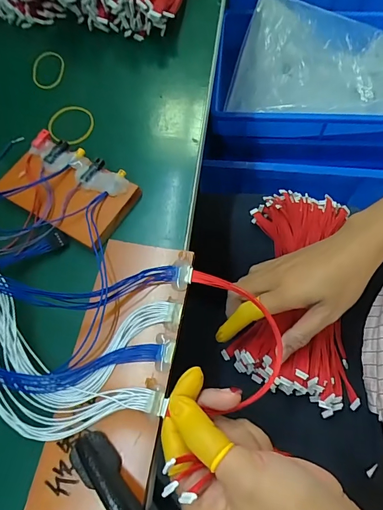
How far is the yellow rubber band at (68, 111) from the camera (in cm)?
37.8
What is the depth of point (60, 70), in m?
0.404
